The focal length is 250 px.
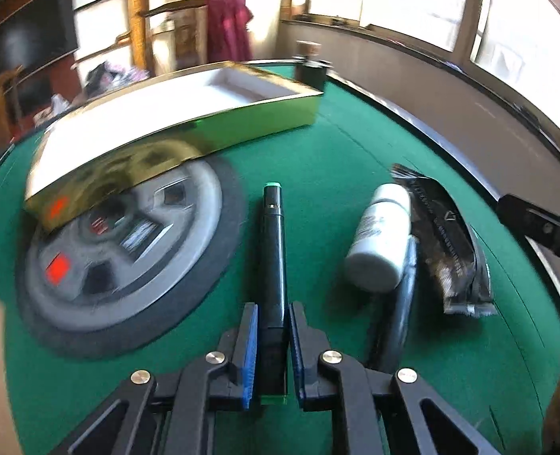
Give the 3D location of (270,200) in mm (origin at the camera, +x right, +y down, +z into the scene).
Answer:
(-6, -18, 167)

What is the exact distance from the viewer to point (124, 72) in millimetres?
1130

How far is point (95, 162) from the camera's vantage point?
145 millimetres

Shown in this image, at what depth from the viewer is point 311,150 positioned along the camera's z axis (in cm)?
23.8

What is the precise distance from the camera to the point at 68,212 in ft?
0.49

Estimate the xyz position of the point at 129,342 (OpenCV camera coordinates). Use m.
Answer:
(-0.085, 0.063, 0.107)

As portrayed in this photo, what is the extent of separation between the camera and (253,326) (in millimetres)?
95

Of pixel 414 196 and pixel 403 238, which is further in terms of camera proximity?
pixel 414 196

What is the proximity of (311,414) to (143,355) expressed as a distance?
0.09 meters

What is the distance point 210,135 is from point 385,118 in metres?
0.27

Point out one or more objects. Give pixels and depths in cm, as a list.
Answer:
- round grey control panel [123, 253]: 14.3 cm
- white bottle [379, 237]: 12.6 cm
- black foil pouch [448, 245]: 13.2 cm

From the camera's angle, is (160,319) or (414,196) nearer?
(160,319)

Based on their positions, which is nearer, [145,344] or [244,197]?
[145,344]

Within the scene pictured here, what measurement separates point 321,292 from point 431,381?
0.298 ft

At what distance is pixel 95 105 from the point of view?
0.846ft

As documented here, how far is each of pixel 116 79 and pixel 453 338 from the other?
1.85m

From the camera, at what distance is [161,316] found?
0.395ft

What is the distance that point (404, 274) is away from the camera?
128 millimetres
